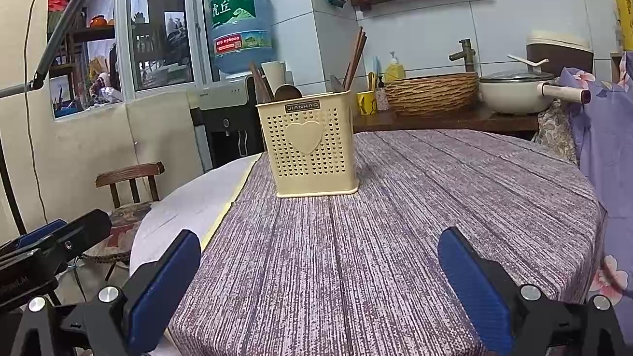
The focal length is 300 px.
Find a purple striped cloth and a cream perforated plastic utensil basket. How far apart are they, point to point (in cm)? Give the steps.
Purple striped cloth: at (313, 303), depth ≈ 22.0 cm
Cream perforated plastic utensil basket: at (307, 133), depth ≈ 43.8 cm
Gap in the image plane ≈ 14.8 cm
Depth gap = 43.8 - 22.0 = 21.8 cm
Total distance = sqrt(gap in the image plane^2 + depth gap^2) = sqrt(14.8^2 + 21.8^2) = 26.3 cm
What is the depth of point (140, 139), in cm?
100.2
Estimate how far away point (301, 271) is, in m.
0.268
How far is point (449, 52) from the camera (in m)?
1.233
